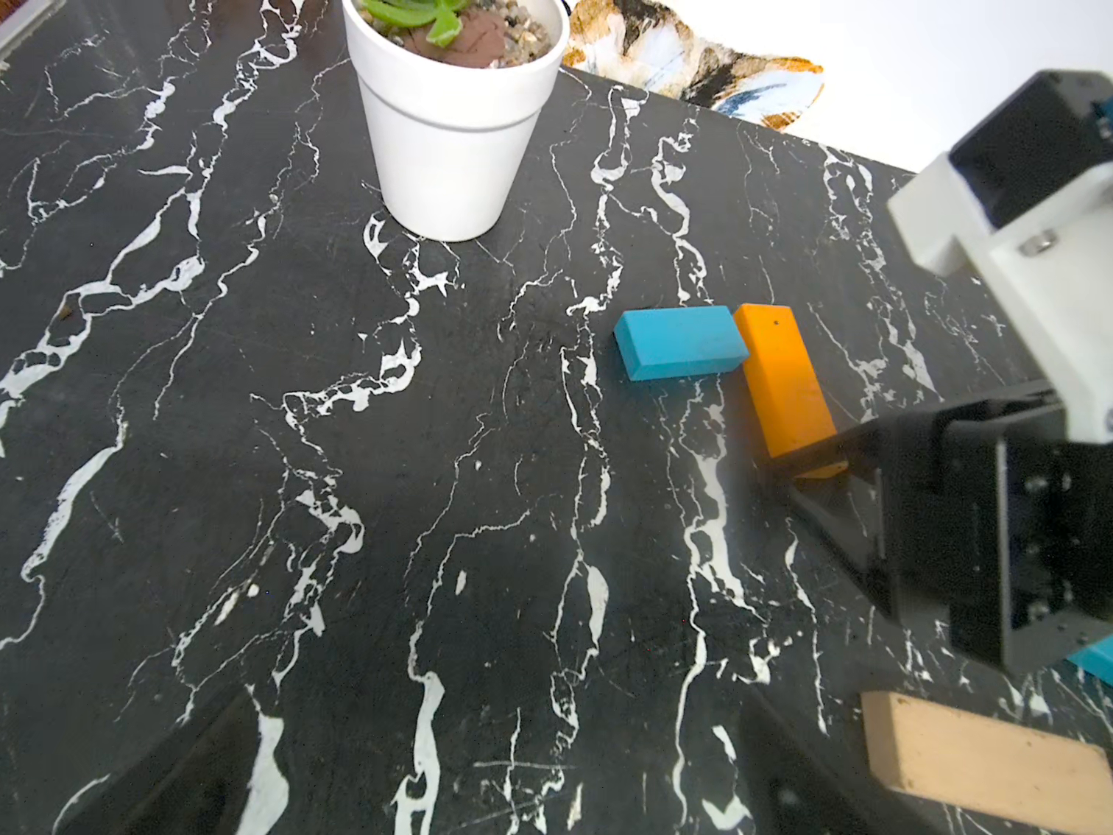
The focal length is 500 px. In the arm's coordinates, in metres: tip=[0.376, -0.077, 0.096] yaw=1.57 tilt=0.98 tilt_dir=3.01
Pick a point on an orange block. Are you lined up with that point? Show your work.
Orange block: at (786, 391)
Spot straight below the gripper: (450, 712)
Gap right in the image ≈ 0.155 m
Gap up in the image ≈ 0.129 m
Image right, in the arm's axes = (cos(yaw), sin(yaw)) = (cos(1.57), sin(1.57)) = (0.001, 1.000)
Image up, in the arm's axes = (-sin(yaw), cos(yaw)) = (-1.000, 0.001)
Move = gap right × image right + gap up × image up = 0.155 × (0.001, 1.000) + 0.129 × (-1.000, 0.001) = (-0.129, 0.155) m
Goal = tip + move = (0.376, -0.077) + (-0.129, 0.155) = (0.247, 0.078) m
Distance to move = √((-0.129)² + 0.155²) = 0.202 m
Lined up (within 0.02 m)? 0.202 ≥ 0.02, so no
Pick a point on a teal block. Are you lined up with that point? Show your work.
Teal block: at (683, 342)
Spot straight below the gripper: (450, 712)
Gap right in the image ≈ 0.104 m
Gap up in the image ≈ 0.149 m
Image right, in the arm's axes = (cos(yaw), sin(yaw)) = (cos(1.57), sin(1.57)) = (0.001, 1.000)
Image up, in the arm's axes = (-sin(yaw), cos(yaw)) = (-1.000, 0.001)
Move = gap right × image right + gap up × image up = 0.104 × (0.001, 1.000) + 0.149 × (-1.000, 0.001) = (-0.149, 0.104) m
Goal = tip + move = (0.376, -0.077) + (-0.149, 0.104) = (0.227, 0.027) m
Distance to move = √((-0.149)² + 0.104²) = 0.182 m
Lined up (within 0.02 m)? 0.182 ≥ 0.02, so no
